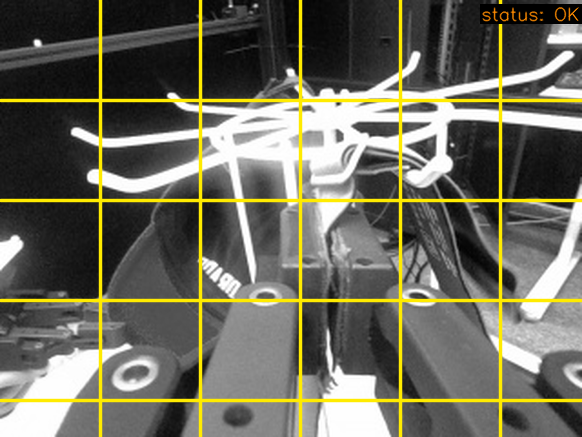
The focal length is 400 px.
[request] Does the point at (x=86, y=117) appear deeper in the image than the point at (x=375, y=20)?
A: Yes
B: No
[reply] B
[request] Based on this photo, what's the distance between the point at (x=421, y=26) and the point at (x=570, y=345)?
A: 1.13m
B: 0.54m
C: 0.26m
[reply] A
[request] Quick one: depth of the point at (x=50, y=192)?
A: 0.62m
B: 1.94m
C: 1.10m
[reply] C
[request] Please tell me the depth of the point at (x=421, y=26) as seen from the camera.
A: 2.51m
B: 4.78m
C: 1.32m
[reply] C
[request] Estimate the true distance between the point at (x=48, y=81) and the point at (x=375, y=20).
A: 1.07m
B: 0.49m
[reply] A
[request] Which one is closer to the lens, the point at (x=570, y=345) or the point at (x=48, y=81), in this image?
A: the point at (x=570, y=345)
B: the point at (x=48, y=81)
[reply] B
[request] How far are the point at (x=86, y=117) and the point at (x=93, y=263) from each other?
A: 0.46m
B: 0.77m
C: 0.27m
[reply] A
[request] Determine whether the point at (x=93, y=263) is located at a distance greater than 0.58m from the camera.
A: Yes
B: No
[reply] A
